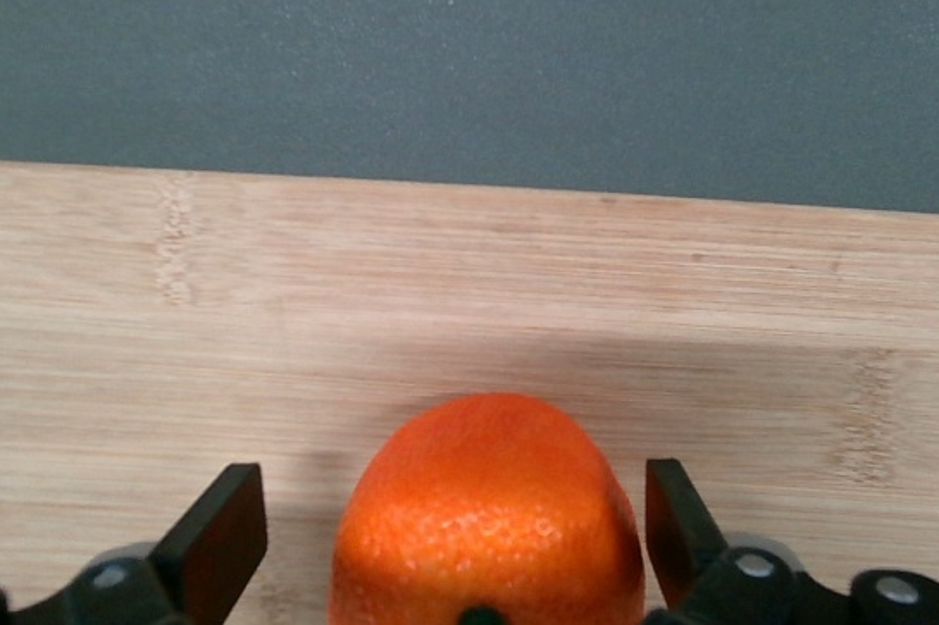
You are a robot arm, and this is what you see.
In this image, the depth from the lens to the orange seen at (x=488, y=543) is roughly 12.1 cm.
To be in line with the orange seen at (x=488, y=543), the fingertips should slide 0.8 cm to the right.
